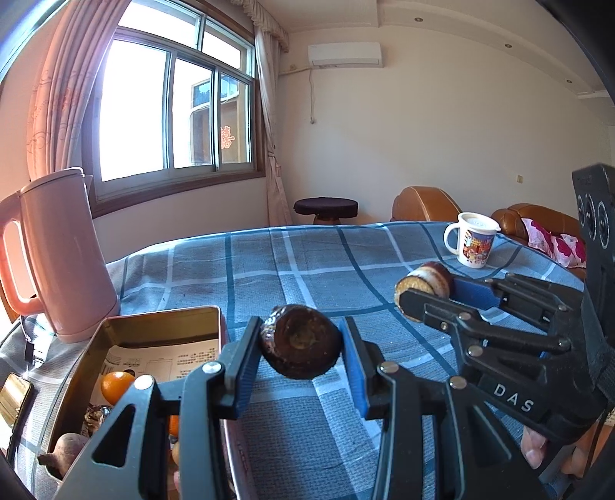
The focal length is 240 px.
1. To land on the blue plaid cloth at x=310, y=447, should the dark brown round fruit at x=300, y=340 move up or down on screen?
Down.
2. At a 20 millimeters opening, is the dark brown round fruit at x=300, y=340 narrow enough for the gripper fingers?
Nope.
